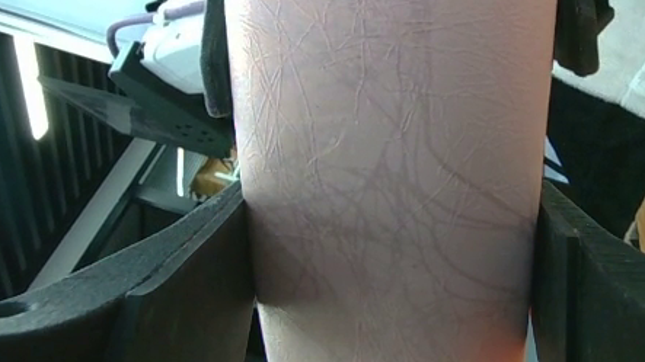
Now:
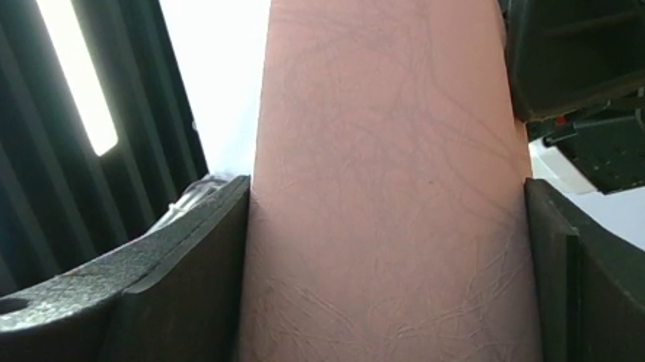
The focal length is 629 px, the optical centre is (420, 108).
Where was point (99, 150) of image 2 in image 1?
out of view
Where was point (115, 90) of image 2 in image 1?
out of view
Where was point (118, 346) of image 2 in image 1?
on the gripper
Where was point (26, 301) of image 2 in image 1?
on the gripper
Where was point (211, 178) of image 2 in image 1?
out of view
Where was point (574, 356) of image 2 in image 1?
on the gripper
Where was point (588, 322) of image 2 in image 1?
on the gripper
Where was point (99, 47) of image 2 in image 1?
out of view
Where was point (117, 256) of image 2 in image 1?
on the gripper
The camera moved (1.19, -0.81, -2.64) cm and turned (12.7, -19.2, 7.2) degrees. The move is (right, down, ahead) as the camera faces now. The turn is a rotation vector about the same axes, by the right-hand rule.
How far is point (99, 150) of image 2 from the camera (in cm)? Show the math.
Same point in image 1: out of view, so can't triangulate
Estimated depth ≈ 248.1 cm
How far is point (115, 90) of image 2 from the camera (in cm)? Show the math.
Same point in image 1: out of view, so can't triangulate
Estimated depth ≈ 252.1 cm
